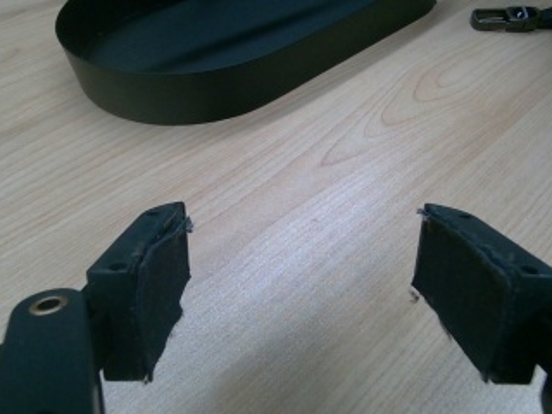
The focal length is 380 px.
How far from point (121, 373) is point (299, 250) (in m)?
0.090

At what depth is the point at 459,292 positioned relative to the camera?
0.083 m

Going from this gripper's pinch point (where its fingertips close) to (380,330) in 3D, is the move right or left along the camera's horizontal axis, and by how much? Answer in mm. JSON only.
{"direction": "right", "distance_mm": 30}

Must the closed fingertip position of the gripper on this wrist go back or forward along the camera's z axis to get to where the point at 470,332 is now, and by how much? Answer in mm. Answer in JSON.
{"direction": "back", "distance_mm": 35}

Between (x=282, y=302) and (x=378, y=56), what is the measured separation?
180 millimetres

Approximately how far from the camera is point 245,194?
171 mm

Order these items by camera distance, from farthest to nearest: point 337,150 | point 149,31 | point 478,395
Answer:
1. point 149,31
2. point 337,150
3. point 478,395

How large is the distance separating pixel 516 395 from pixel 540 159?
0.382 feet

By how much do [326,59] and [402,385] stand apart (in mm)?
180

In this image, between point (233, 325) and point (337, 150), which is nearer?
point (233, 325)

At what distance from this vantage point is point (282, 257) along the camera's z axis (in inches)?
5.91

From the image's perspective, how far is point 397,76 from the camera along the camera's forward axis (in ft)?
0.744

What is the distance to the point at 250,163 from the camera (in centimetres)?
18.3

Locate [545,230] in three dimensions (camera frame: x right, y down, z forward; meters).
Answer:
(0.112, 0.010, 0.158)

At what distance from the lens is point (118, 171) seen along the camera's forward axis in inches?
7.09

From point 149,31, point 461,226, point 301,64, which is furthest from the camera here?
point 149,31

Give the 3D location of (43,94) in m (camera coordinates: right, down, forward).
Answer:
(-0.139, -0.068, 0.220)

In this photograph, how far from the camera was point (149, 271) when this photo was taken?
7.5cm

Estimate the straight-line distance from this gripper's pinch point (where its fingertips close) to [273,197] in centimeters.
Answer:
5.8

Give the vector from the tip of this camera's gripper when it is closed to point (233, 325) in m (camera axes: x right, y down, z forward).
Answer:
(-0.022, 0.035, 0.019)

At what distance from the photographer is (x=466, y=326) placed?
0.263 feet

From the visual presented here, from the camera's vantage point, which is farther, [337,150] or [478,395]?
[337,150]

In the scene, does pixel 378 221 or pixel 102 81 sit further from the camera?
pixel 102 81

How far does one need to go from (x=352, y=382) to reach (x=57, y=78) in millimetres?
238

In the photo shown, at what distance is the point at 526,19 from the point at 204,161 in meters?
0.238

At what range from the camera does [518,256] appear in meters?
0.072

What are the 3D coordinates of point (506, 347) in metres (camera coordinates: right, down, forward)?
(0.043, 0.026, 0.070)
